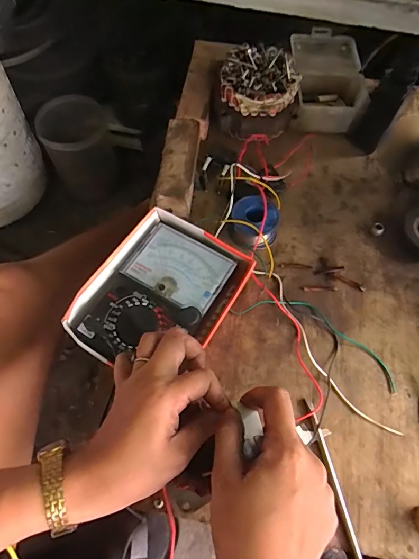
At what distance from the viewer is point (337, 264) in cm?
43.4

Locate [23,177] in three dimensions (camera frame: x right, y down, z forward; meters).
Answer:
(-0.359, -0.197, 0.728)

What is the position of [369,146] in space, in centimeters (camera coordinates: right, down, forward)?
(21.5, -17.8, 51.0)

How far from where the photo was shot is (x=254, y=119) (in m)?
0.480

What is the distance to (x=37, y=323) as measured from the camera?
0.455 m

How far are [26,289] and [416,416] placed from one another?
44.7cm

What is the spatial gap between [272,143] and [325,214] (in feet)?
0.412

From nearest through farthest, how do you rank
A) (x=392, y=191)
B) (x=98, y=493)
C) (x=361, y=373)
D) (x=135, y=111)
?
(x=98, y=493), (x=361, y=373), (x=392, y=191), (x=135, y=111)

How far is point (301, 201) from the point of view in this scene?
472 mm

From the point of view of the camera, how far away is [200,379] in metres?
0.291

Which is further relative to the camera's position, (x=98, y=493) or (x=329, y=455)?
(x=329, y=455)

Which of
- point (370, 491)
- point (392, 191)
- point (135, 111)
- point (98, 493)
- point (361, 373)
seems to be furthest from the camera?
point (135, 111)

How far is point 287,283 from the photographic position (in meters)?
0.419

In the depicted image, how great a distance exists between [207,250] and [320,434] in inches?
8.21

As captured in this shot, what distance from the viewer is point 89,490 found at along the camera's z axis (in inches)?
10.03

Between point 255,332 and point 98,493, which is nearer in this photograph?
point 98,493

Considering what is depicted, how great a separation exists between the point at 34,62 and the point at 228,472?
2.681 feet

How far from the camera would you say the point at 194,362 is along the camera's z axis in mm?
311

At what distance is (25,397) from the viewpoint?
17.15 inches

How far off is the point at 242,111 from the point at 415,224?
24.8 cm

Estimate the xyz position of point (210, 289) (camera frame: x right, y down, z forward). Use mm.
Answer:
(1, 10, 379)

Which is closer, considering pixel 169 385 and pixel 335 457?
pixel 169 385

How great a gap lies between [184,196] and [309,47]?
31.8 centimetres
